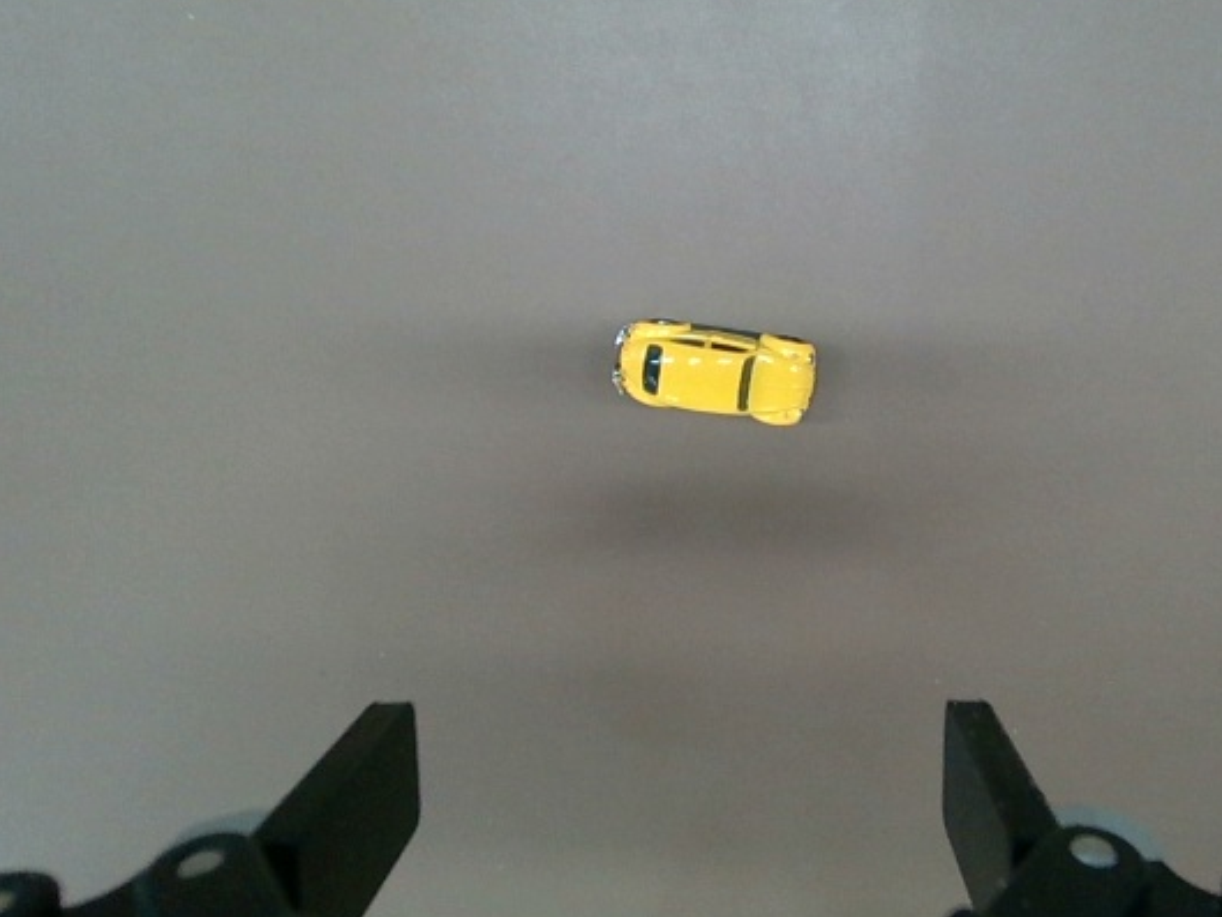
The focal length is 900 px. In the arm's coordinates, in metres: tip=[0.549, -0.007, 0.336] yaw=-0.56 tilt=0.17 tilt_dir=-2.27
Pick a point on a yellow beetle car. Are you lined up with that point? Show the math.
Yellow beetle car: at (689, 366)
Going straight down, the gripper lands at: (734, 347)
Error right in the image ≈ -0.023 m
Error up in the image ≈ -0.009 m
Image right, in the arm's axes = (cos(yaw), sin(yaw)) = (cos(-0.56), sin(-0.56)) = (0.847, -0.531)
Image up, in the arm's axes = (-sin(yaw), cos(yaw)) = (0.531, 0.847)
Move = error right * image right + error up * image up = -0.023 * (0.847, -0.531) + (-0.009) * (0.531, 0.847) = (-0.024, 0.005) m
Target = tip + move = (0.549, -0.007) + (-0.024, 0.005) = (0.525, -0.002) m
Length of the move = sqrt((-0.024)^2 + 0.005^2) = 0.025 m
Lined up (within 0.02 m)? 0.025 >= 0.02, so no
